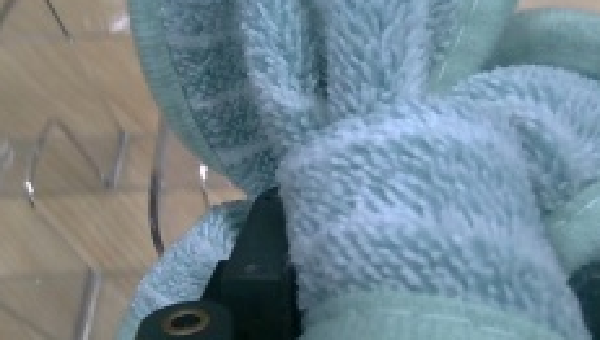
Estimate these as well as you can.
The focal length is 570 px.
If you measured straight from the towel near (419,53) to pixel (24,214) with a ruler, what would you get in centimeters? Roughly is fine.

33

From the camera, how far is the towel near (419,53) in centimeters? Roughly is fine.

8

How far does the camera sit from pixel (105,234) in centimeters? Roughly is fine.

34

